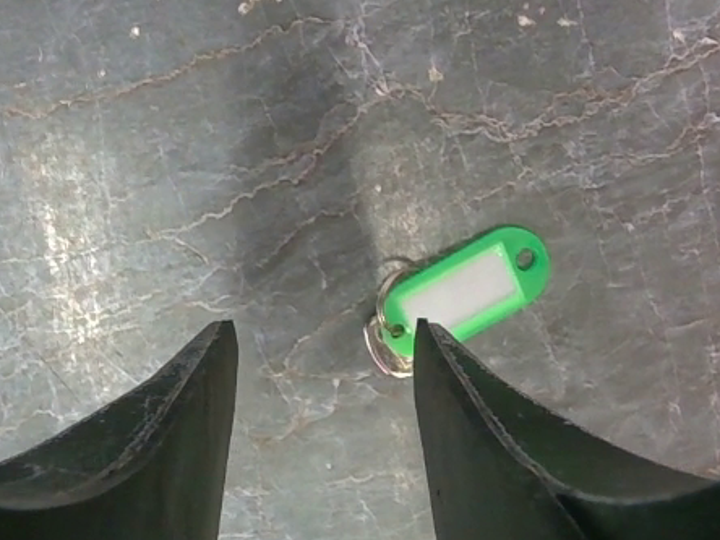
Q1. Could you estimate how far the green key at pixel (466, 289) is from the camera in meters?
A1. 0.183 metres

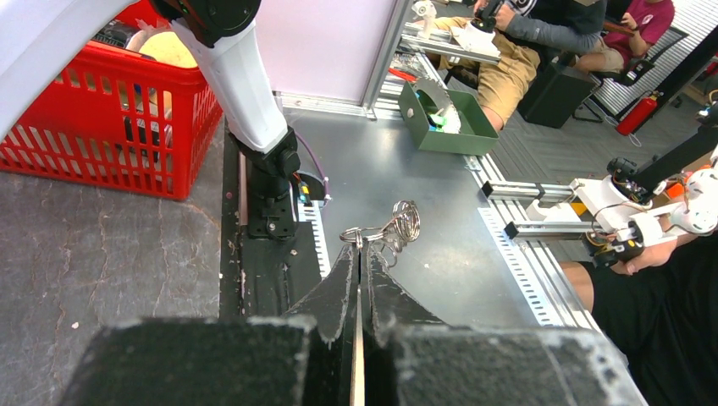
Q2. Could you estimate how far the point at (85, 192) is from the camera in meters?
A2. 0.517 metres

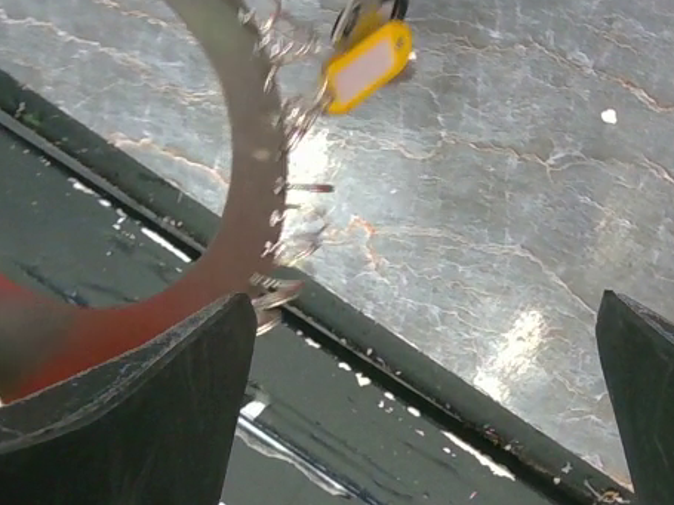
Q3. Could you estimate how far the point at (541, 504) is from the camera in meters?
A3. 0.326 metres

